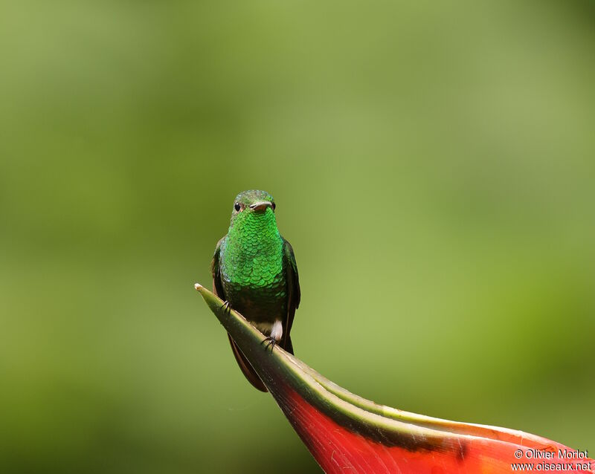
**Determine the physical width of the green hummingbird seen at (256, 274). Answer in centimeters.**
3.3 cm.

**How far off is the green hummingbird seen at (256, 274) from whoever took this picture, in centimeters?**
40.0 cm.

